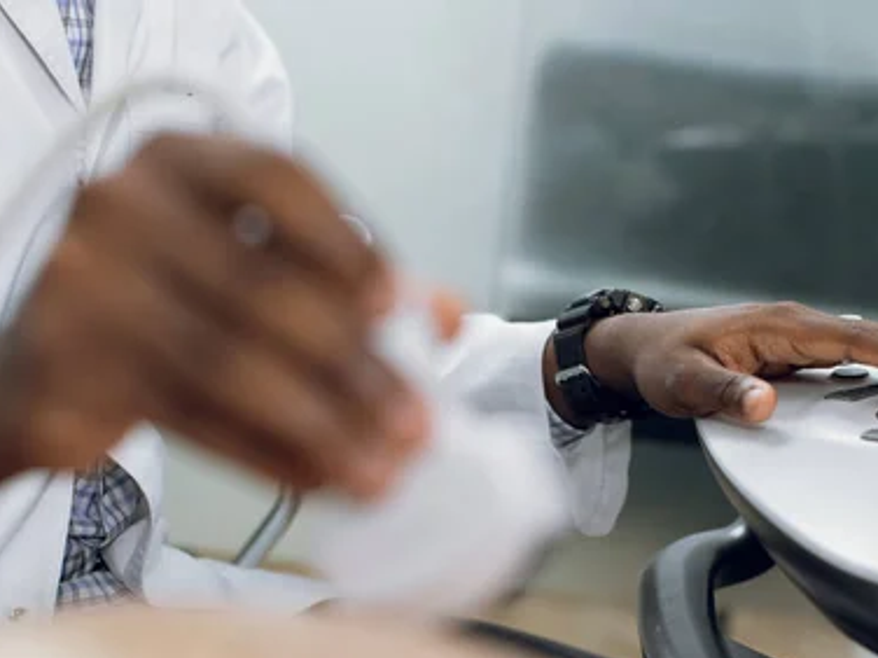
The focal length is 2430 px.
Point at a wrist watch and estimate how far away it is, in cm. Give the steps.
Position in the image: (577, 355)
Opposite edges: (589, 423), (601, 290)
Size in pixels = √((601 − 589)² + (423 − 290)²) = 134 px
Physical size ≈ 7.4 cm
Distance from the camera = focal length × physical size / size in pixels = 2430 × 7.4 / 134 = 134.2 cm
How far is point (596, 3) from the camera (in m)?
1.820
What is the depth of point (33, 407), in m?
0.773
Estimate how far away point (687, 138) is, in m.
1.833
